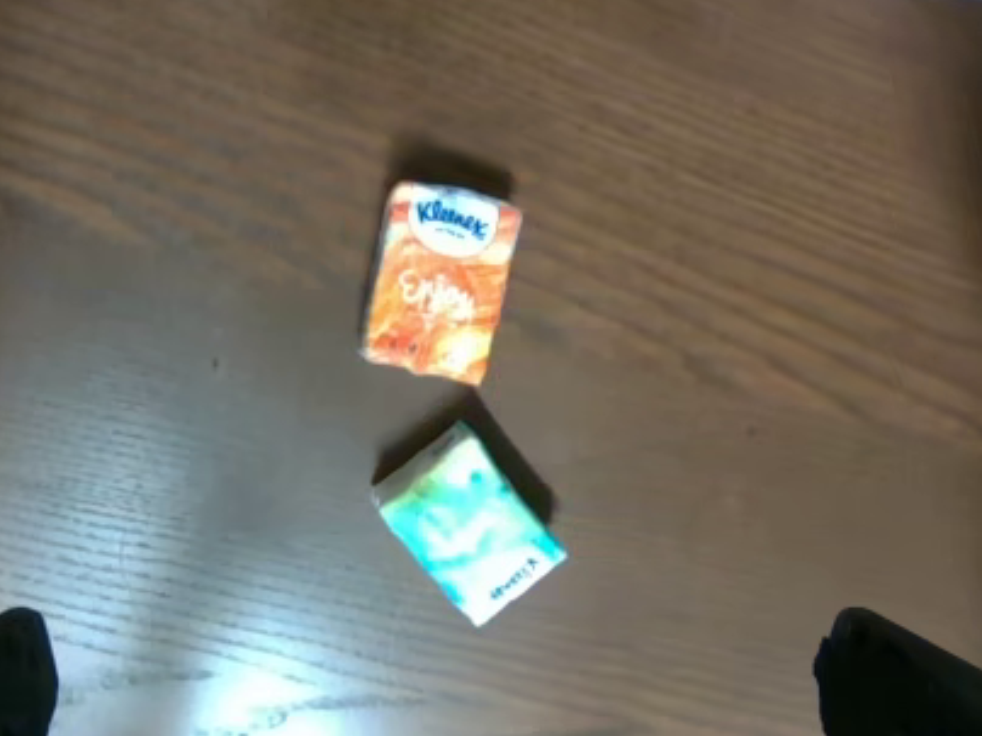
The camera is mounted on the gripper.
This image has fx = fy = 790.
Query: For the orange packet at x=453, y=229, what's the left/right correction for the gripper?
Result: right 9 mm
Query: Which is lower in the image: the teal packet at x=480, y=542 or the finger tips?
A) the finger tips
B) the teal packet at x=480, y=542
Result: A
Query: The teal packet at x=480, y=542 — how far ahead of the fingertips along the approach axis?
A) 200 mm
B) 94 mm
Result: A
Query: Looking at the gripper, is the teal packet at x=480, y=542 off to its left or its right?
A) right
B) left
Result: A
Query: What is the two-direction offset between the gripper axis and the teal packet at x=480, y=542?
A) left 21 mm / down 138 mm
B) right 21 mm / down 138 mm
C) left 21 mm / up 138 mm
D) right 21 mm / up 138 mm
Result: B
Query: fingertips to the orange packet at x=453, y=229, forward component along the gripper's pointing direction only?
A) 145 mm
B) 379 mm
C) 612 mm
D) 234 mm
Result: D
